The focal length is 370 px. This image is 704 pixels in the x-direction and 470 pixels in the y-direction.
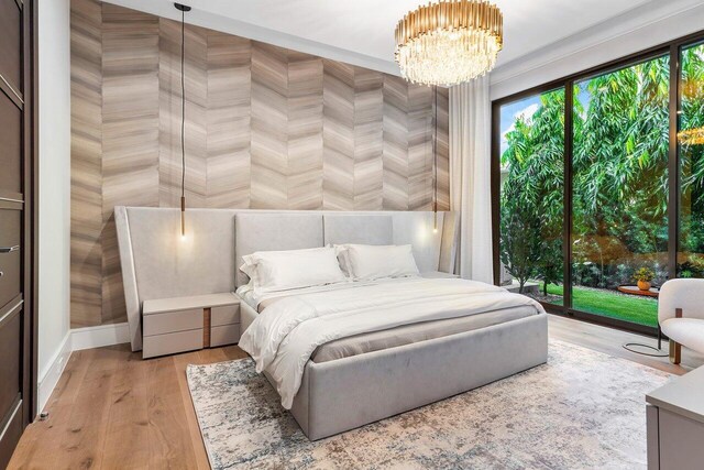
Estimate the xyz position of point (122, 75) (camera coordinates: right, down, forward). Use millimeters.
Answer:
(-2001, -1392, 3264)

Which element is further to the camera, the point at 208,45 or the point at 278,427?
the point at 208,45

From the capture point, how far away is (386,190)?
4699 millimetres

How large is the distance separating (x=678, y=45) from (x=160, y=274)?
4886 millimetres

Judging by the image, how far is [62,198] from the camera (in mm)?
2814

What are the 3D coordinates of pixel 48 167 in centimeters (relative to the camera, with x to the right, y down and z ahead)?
(-197, -44, 243)

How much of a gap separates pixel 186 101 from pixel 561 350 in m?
4.01

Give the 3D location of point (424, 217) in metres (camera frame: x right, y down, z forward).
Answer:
(0.92, -0.23, 4.79)

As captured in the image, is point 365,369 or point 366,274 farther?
point 366,274

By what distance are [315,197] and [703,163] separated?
350cm

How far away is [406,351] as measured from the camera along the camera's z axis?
6.93 feet

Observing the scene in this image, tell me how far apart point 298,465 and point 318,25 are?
3.51m

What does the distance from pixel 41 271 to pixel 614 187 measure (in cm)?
476

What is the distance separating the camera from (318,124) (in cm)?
420

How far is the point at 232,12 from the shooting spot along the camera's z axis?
3266 millimetres

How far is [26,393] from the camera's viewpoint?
76.2 inches

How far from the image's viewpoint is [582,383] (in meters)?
2.52

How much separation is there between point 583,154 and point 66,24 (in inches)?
192

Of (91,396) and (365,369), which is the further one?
(91,396)

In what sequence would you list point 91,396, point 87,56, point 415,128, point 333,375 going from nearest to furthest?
1. point 333,375
2. point 91,396
3. point 87,56
4. point 415,128

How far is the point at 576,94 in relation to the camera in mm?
3994

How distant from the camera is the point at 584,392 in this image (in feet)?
7.87

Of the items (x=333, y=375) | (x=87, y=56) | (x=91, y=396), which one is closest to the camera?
(x=333, y=375)
